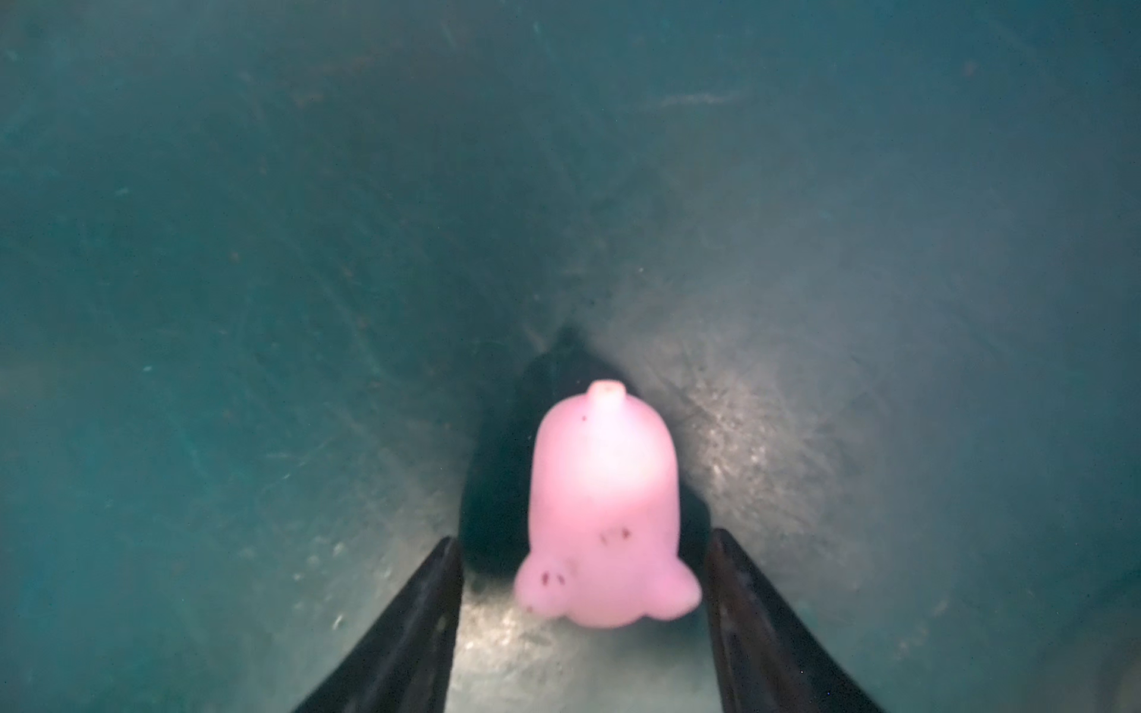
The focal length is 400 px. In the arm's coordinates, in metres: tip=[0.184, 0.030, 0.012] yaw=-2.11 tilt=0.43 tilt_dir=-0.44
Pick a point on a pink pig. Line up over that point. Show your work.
Pink pig: pixel (602, 481)
Going straight down, the gripper lands at: (567, 562)
Offset right in the image ≈ 0.008 m
Offset up in the image ≈ 0.024 m
Image right, in the arm's axes = (cos(yaw), sin(yaw)) = (cos(-2.11), sin(-2.11)) = (-0.513, -0.858)
Image up, in the arm's axes = (-sin(yaw), cos(yaw)) = (0.858, -0.513)
Move = offset right · image right + offset up · image up = 0.008 · (-0.513, -0.858) + 0.024 · (0.858, -0.513) = (0.016, -0.019) m
New position = tip + move = (0.184, 0.030) + (0.016, -0.019) = (0.200, 0.011) m
Length of the move = √(0.016² + (-0.019)²) = 0.025 m
Lined up already (within 0.02 m)? 0.025 ≥ 0.02, so no
